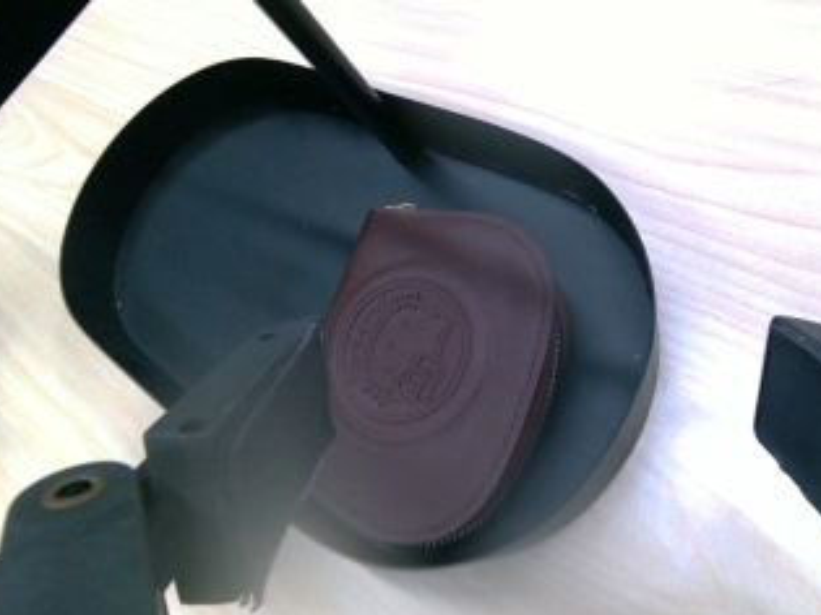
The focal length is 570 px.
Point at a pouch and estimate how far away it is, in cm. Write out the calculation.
Pixel: (444, 366)
Opposite edges: (430, 545), (452, 213)
Size in pixels = sqrt((452 - 430)^2 + (545 - 213)^2) = 333 px
True size: about 10.5 cm
Depth = focal length * true size / size in pixels = 570 * 10.5 / 333 = 18.0 cm
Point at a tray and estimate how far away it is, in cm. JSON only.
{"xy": [108, 212], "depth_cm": 29.1}
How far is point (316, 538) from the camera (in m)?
0.20
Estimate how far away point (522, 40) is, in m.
0.26
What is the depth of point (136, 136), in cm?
29.2
